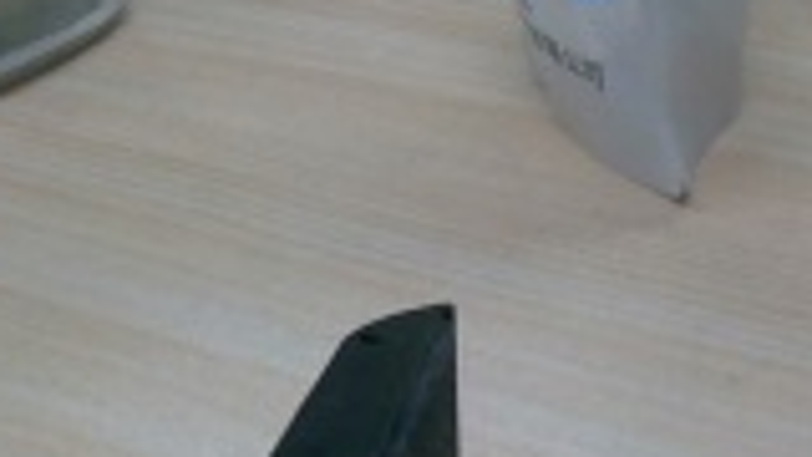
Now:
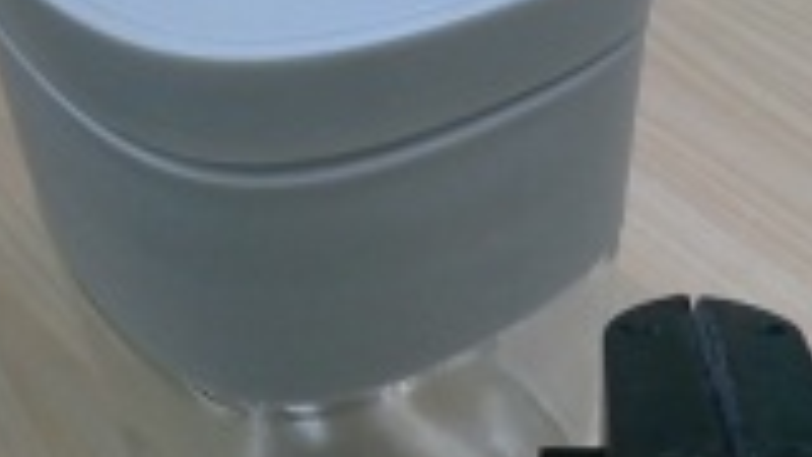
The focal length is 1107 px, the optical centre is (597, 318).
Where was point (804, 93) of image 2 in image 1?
out of view
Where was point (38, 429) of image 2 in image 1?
out of view
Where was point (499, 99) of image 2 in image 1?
out of view
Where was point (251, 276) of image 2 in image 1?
out of view
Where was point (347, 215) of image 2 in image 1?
out of view
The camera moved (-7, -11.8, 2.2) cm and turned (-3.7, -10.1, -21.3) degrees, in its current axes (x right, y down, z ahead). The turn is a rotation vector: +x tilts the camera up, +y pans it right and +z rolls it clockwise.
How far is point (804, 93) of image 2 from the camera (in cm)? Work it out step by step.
Same point in image 1: out of view, so can't triangulate
Estimated depth ≈ 31.4 cm
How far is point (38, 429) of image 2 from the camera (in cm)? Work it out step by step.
Same point in image 1: out of view, so can't triangulate
Estimated depth ≈ 20.9 cm
